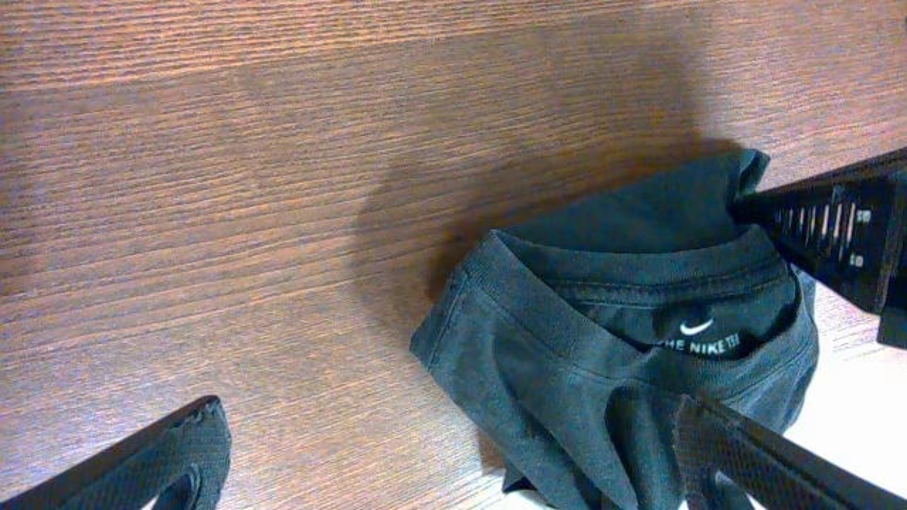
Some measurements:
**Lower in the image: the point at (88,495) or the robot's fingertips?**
the point at (88,495)

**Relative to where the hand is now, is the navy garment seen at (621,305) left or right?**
right

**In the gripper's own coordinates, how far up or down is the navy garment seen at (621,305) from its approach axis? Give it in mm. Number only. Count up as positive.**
-36

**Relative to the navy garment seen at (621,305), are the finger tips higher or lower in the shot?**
lower

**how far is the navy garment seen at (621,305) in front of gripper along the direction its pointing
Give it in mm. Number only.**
102

